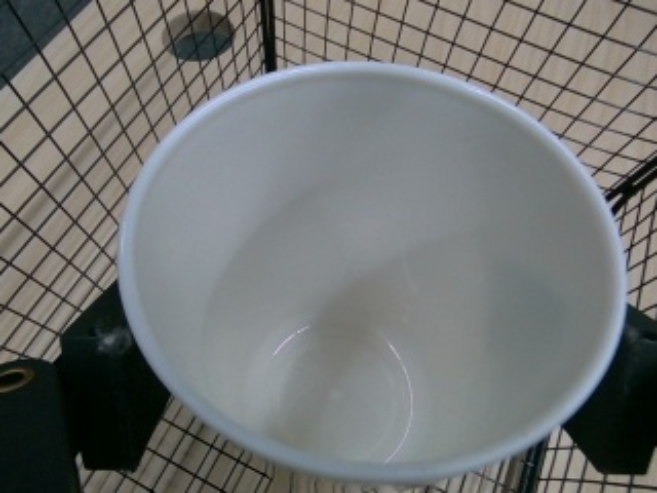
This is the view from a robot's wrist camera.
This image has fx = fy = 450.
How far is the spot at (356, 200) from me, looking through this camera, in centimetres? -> approximately 9.3 centimetres
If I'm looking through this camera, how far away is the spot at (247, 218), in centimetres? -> approximately 8.6 centimetres
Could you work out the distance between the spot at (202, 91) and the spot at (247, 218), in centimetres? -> approximately 22.6 centimetres
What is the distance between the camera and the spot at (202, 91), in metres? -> approximately 0.281 metres
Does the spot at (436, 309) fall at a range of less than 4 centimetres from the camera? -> no
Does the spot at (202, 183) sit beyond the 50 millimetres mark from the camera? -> yes
